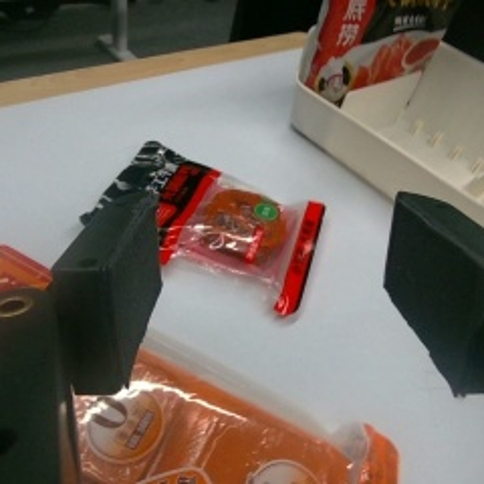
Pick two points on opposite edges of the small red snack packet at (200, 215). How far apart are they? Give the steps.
True size ≈ 15.4 cm
Endpoints: (117, 179), (310, 262)
Apparent size = √((310 − 117)² + (262 − 179)²) = 210 px
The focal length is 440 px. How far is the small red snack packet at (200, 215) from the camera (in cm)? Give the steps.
Distance = focal length × true size ÷ apparent size = 440 × 15.4 ÷ 210 = 32.3 cm
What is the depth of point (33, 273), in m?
0.256
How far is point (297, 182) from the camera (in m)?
0.381
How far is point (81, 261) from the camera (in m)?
0.075
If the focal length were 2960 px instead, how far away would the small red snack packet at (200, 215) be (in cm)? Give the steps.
Distance = focal length × true size ÷ apparent size = 2960 × 15.4 ÷ 210 = 217.1 cm
